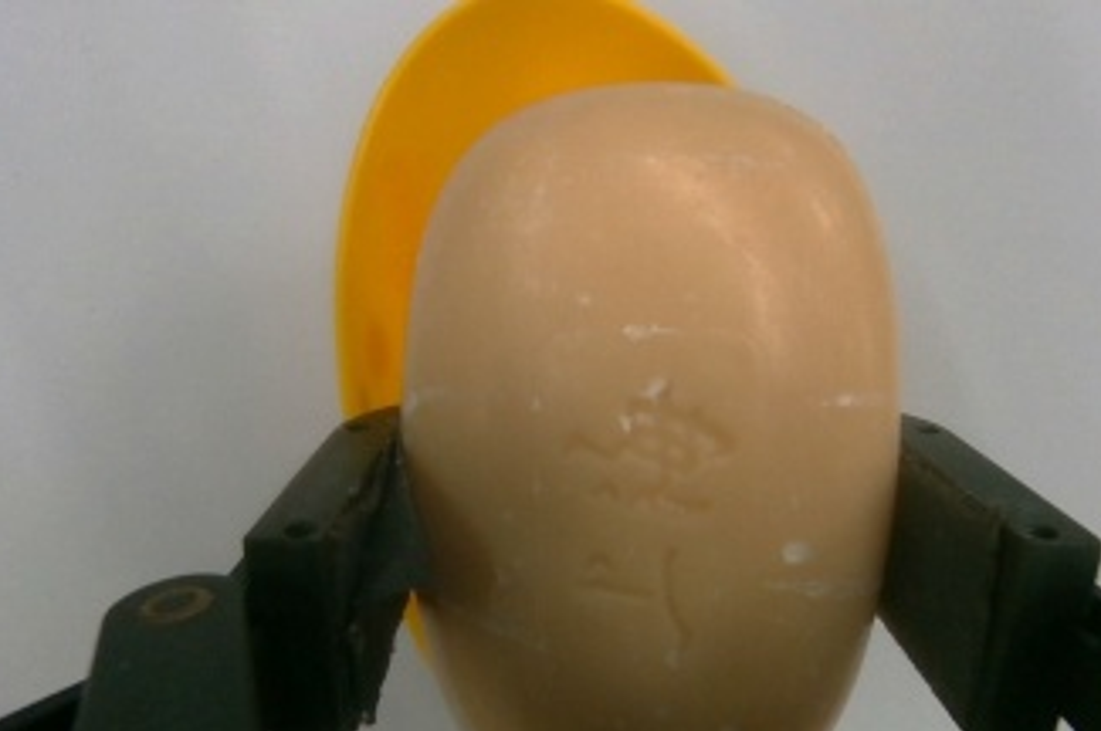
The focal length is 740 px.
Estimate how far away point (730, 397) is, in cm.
7.5
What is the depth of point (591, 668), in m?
0.080
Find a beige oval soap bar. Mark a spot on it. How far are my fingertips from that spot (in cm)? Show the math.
Where the fingertips would meet: pixel (622, 448), depth ≈ 11.2 cm
Beige oval soap bar: pixel (652, 404), depth ≈ 7.5 cm
Forward = object depth − fingertip depth = 7.5 − 11.2 = -3.7 cm
Right of the fingertips ≈ 0.0 cm
Down from the fingertips ≈ -0.7 cm
Total distance = √(forward² + right² + down²) = √((-3.7)² + 0.0² + (-0.7)²) = 3.8 cm
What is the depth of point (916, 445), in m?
0.087
